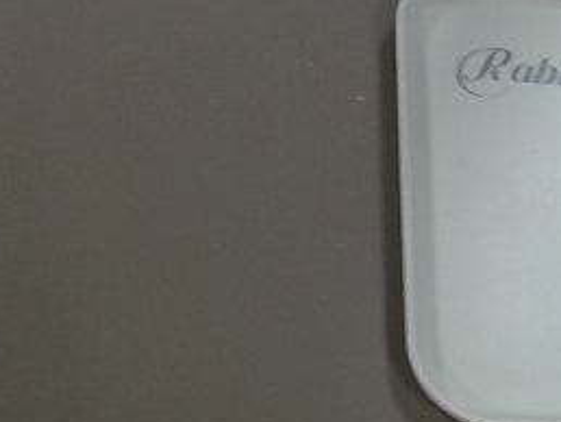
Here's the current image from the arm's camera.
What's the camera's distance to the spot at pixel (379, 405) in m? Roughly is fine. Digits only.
0.39
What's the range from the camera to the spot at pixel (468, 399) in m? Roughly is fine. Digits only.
0.39
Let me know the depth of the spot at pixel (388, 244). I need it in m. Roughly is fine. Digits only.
0.42
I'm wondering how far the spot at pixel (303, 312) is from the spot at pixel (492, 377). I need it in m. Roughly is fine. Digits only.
0.08
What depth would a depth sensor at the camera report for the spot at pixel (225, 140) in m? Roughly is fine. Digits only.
0.44
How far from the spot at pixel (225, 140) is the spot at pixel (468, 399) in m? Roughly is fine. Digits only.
0.15
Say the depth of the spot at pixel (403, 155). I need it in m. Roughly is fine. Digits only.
0.44
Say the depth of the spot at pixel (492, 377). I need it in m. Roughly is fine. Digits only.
0.40
